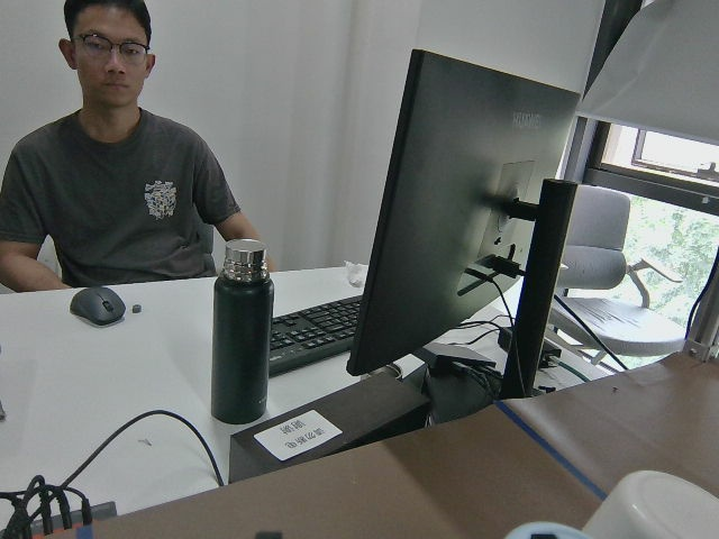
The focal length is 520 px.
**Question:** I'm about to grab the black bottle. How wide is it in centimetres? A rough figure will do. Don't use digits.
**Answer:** seven centimetres

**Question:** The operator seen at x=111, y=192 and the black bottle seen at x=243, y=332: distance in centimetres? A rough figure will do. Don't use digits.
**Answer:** eighty-three centimetres

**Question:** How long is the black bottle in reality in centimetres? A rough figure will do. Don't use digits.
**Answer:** twenty-three centimetres

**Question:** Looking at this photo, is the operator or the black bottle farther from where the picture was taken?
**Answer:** the operator

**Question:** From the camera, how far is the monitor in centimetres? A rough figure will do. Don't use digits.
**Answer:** fifty-nine centimetres

